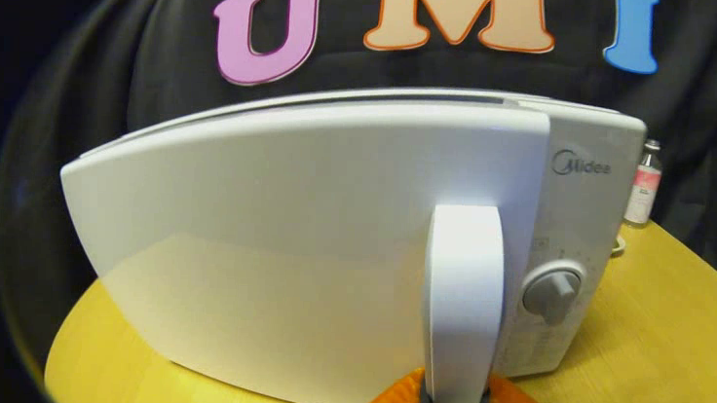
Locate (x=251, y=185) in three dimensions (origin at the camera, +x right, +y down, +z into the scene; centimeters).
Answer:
(-4.4, -0.8, 12.1)

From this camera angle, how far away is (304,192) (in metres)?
0.117

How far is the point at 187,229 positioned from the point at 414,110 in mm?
121

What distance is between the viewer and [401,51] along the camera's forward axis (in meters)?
0.511

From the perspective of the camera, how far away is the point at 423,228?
111mm

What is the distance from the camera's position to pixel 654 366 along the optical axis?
0.496 feet

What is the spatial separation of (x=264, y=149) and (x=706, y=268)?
60.2cm

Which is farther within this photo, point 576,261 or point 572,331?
point 572,331

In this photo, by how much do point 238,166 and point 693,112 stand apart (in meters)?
0.878

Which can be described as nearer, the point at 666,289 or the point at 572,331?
the point at 572,331

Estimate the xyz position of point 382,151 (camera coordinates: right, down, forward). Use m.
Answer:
(0.007, -0.019, 0.103)

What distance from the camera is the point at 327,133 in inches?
4.15

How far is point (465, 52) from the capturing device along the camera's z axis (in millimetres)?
485

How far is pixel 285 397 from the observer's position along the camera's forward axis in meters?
0.199

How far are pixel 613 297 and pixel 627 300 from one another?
2.1cm

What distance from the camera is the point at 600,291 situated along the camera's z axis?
0.905 feet

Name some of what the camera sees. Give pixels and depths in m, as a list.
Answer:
- microwave oven (339,240): 0.123 m

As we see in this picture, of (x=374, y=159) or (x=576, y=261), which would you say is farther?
(x=576, y=261)
